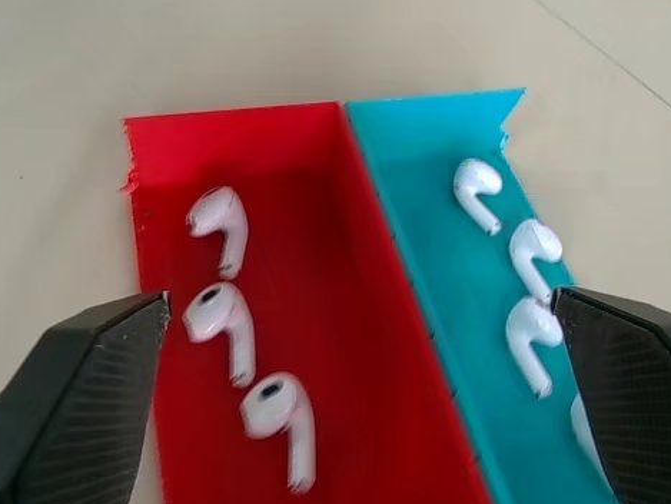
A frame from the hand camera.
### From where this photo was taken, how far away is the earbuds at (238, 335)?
Roughly 181 millimetres from the viewpoint.

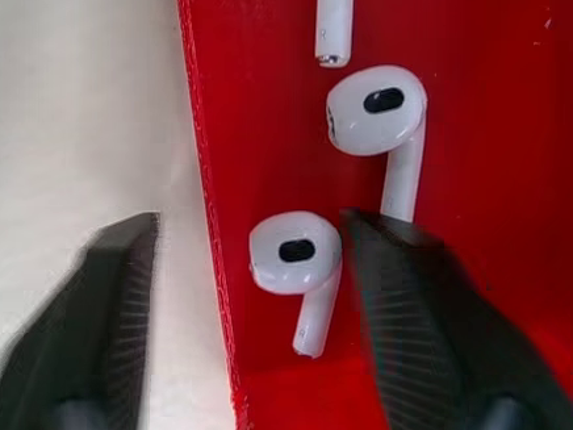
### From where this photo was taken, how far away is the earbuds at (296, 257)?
Roughly 102 millimetres from the viewpoint.

